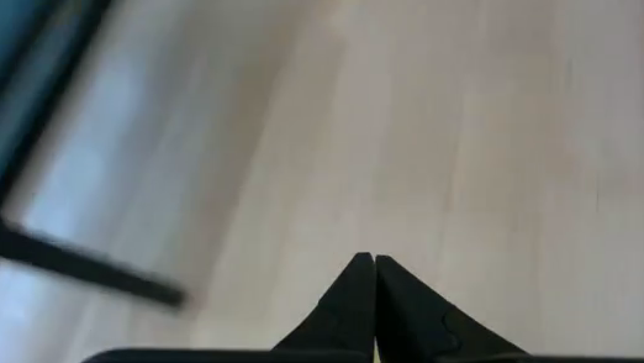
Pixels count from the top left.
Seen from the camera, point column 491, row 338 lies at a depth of 6.1 centimetres.
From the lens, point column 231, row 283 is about 26.3 centimetres away.
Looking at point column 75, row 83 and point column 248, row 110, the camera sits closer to point column 248, row 110.
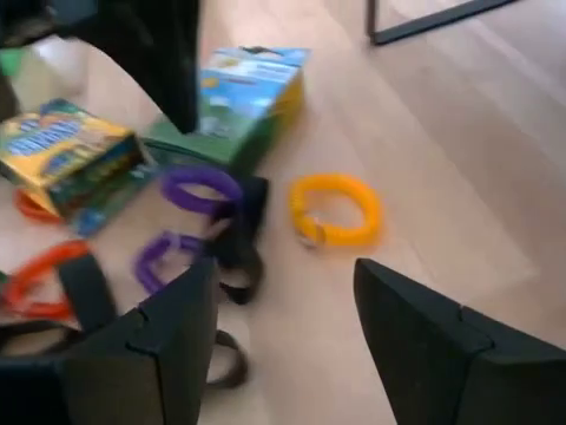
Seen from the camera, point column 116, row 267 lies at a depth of 22.1 centimetres.
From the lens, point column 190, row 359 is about 7.5 centimetres away.
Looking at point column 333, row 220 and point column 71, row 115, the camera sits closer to point column 333, row 220.
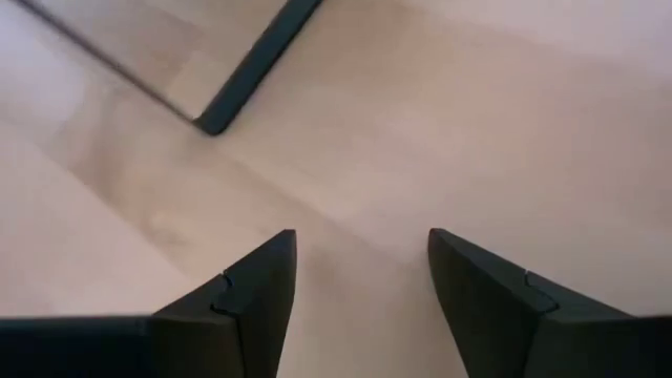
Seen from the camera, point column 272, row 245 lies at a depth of 9.0 centimetres.
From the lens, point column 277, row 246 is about 8.9 centimetres away.
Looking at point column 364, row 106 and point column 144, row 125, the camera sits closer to point column 364, row 106.
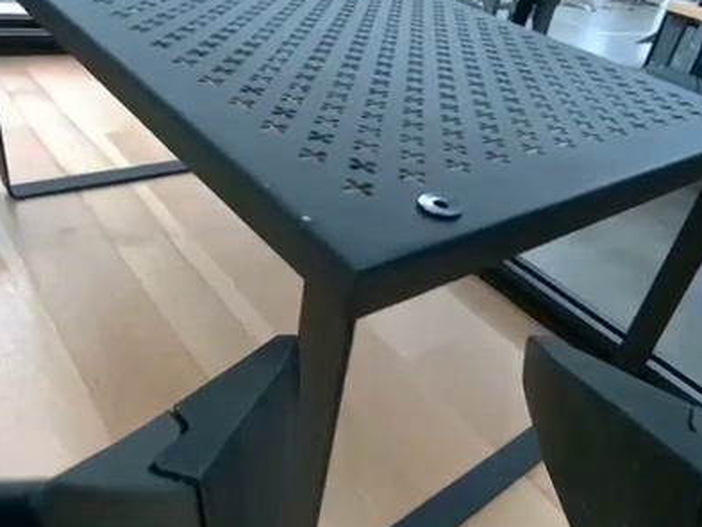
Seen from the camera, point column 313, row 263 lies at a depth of 10.9 centimetres.
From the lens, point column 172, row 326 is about 29.9 centimetres away.
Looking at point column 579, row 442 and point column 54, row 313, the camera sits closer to point column 579, row 442.
